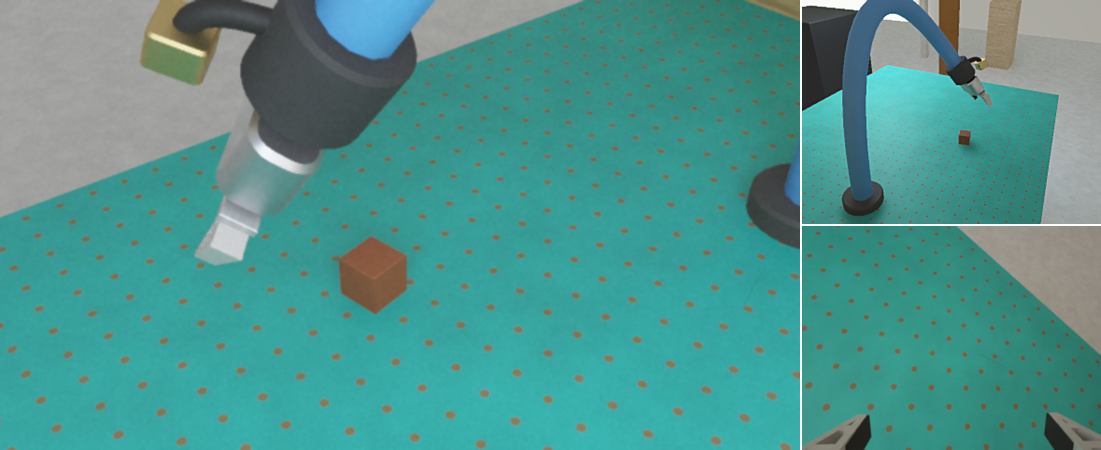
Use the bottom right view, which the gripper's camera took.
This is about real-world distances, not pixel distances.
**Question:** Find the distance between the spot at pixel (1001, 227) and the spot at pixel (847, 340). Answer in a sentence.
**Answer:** The distance separating the spot at pixel (1001, 227) and the spot at pixel (847, 340) is roughly 154.0 cm.

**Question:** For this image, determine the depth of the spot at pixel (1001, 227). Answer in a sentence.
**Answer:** The camera sees the spot at pixel (1001, 227) at a depth of 139.6 cm.

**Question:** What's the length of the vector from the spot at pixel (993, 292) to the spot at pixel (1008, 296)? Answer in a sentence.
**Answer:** The 3D distance between the spot at pixel (993, 292) and the spot at pixel (1008, 296) comes to 2.3 cm.

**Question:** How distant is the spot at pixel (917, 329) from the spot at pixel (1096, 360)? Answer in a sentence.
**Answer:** Between the spot at pixel (1096, 360) and the spot at pixel (917, 329), the distance is 24.5 cm.

